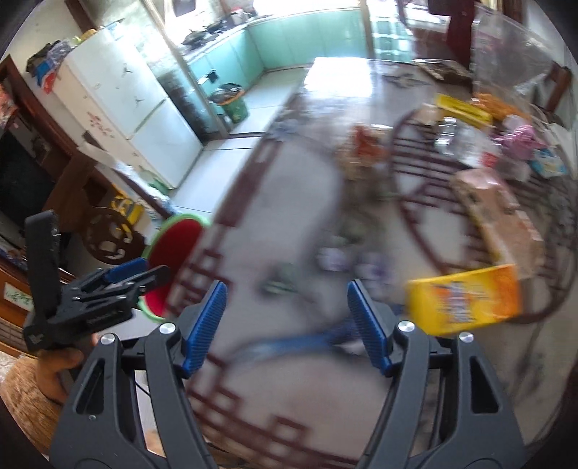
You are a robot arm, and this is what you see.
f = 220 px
Operator: How far away does the green scrap at pixel x=285, y=281 sit from the point where this was shot? (Unit: mm)
Robot: about 255 millimeters
Operator: How far off is pixel x=372, y=196 from whoever took this picture? (Unit: mm)
Robot: about 276 millimeters
Operator: From the camera's point of view, which is nearer: the yellow box at pixel x=466, y=303 or the white fridge at pixel x=126, y=101?
Robot: the yellow box
Operator: Depth to the blue strip at pixel x=289, y=346, please. (Unit: mm)
Robot: about 217 millimeters
Operator: What's the camera's distance to pixel x=322, y=262? (Unit: mm)
Robot: about 254 millimeters
